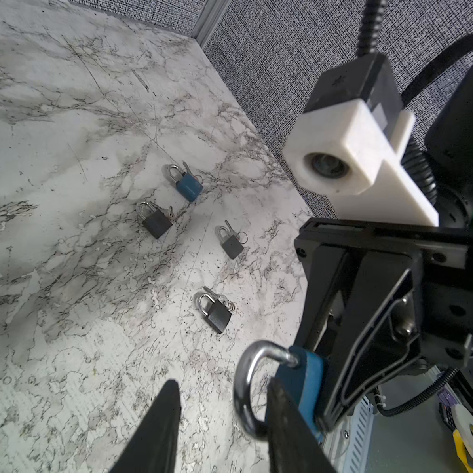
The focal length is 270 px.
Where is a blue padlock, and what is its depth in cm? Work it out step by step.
Location: (187, 185)
Edges: (172, 165), (197, 197)
Size in the image = √((197 - 172)² + (197 - 165)²) = 41 px
True size ≈ 6.8 cm
Distance = focal length × true size / size in the image = 270 × 6.8 / 41 = 44.8 cm
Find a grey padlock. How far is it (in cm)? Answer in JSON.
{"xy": [216, 313], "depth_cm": 34.4}
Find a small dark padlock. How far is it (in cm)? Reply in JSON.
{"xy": [156, 221], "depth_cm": 34.8}
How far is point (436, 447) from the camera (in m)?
0.545
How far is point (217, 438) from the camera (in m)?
0.285
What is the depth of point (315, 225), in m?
0.184
